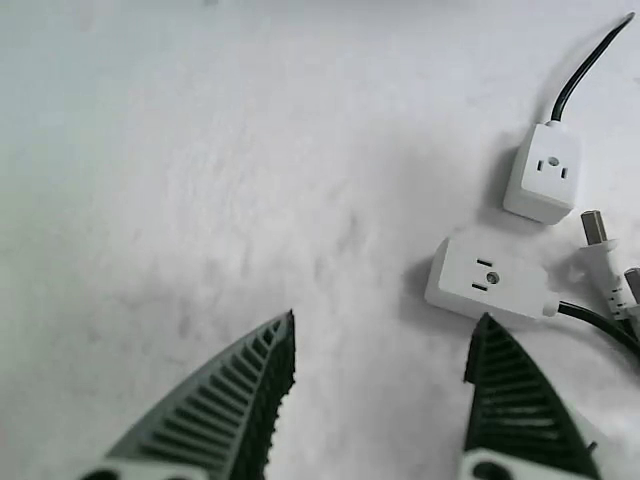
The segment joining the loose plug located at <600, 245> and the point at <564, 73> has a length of 123 mm.
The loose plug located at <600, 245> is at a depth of 218 mm.
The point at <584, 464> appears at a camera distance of 76 mm.
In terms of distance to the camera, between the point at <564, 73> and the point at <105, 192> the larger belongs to the point at <564, 73>.
